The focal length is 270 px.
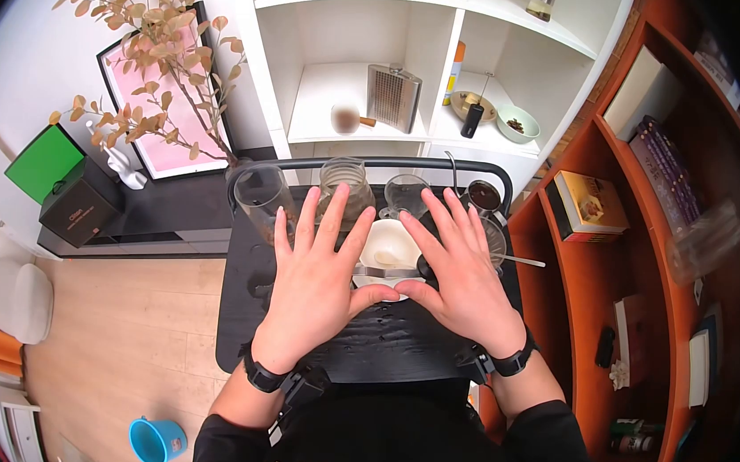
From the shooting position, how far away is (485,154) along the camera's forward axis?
0.666 metres

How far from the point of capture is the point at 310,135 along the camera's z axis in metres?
0.645

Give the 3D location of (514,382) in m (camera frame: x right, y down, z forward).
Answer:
(0.186, 0.185, 0.268)

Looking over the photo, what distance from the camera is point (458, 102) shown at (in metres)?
0.653

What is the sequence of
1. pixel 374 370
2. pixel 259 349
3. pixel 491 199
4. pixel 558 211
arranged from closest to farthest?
pixel 259 349 → pixel 374 370 → pixel 491 199 → pixel 558 211

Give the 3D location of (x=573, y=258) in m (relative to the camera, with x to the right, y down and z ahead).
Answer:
(0.606, 0.067, 0.641)

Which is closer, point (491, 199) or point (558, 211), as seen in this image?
point (491, 199)

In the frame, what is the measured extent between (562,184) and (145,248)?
5.995 ft

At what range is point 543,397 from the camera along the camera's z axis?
258 mm

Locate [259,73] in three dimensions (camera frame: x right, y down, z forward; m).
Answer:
(-0.210, -0.316, 0.442)

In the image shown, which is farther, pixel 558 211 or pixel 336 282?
pixel 558 211

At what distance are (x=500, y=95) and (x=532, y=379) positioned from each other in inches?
35.12

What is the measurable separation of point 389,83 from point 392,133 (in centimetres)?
13.5

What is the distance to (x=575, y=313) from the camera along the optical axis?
1.821 feet

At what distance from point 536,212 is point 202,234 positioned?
4.336 feet

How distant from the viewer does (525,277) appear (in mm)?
820

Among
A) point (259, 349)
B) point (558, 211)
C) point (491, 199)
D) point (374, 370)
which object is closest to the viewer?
point (259, 349)

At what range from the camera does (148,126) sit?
0.536 metres

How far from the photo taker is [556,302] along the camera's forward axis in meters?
0.792

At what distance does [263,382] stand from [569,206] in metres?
0.789

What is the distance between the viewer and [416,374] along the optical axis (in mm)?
416

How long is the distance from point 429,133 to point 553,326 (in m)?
0.812
